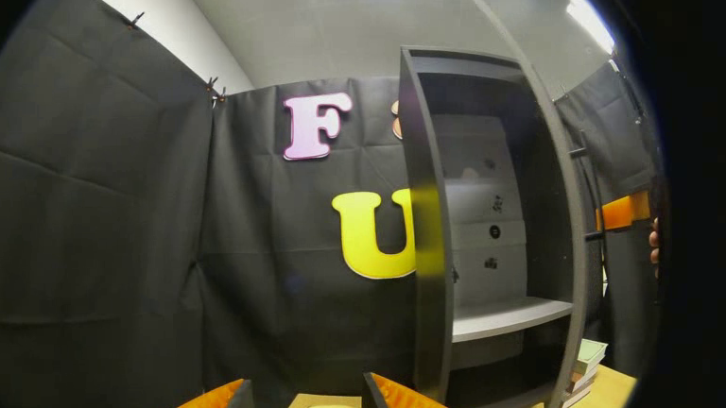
the spot at x=385, y=145 distance to camera - 1099 millimeters.
the spot at x=244, y=227 compared to the spot at x=355, y=383, nearer - The spot at x=355, y=383.
the spot at x=216, y=209 depth (from camera) - 1031 millimeters.
d(the spot at x=214, y=265, the spot at x=385, y=145) - 801 millimeters.
viewer distance to the spot at x=214, y=265 - 950 millimeters.
